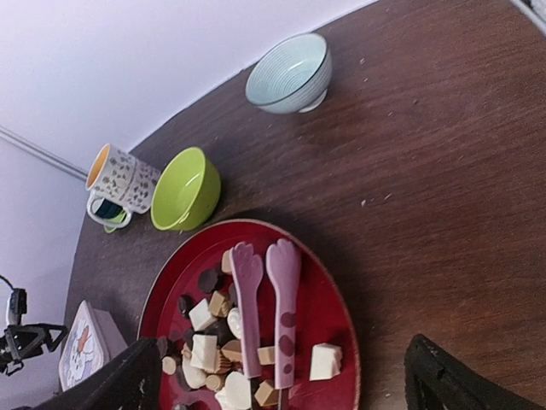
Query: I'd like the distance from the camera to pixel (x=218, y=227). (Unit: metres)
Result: Estimated at 0.316 metres.
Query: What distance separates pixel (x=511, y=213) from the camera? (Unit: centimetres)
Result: I'd say 16.6 centimetres.
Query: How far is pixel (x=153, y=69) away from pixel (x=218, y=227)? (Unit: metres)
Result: Just about 0.400 metres.
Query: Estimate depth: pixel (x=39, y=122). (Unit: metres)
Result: Pixel (x=39, y=122) sits about 0.615 metres away.
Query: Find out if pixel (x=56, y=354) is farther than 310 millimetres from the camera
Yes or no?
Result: yes
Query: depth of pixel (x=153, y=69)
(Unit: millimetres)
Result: 508 millimetres or so.
